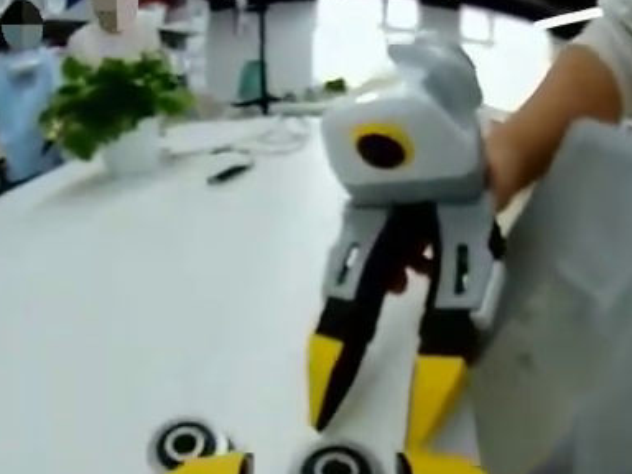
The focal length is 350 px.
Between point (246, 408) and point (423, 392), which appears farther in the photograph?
point (246, 408)

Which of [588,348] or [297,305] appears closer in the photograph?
[588,348]

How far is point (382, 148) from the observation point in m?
0.15

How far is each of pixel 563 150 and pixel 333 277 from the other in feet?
0.62

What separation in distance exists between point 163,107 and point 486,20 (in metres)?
5.17

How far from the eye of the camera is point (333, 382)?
0.531 ft

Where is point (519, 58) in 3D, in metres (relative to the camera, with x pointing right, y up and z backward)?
(2.885, 2.734, -3.998)

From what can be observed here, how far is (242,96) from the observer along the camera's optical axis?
1938mm

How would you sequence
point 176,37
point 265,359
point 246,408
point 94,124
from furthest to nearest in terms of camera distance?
point 176,37 > point 94,124 > point 265,359 > point 246,408

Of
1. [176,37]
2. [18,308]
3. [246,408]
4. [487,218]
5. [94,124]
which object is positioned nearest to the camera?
[487,218]

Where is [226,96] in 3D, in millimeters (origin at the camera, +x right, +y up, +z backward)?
(-1204, 1954, -4414)

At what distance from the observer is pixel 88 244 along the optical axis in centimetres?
38.9

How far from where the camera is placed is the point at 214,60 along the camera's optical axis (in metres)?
4.28

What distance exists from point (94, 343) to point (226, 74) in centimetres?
482.8

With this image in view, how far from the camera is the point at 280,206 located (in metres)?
0.49

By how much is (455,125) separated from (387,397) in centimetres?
15.3

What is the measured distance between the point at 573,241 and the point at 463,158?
4.41 inches

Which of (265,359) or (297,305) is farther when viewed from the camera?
(297,305)

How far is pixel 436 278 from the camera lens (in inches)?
6.20

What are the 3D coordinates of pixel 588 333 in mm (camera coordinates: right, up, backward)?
(155, -47, -148)

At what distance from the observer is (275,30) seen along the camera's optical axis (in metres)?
4.39

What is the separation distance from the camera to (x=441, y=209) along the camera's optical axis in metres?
0.17

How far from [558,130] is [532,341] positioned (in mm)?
167
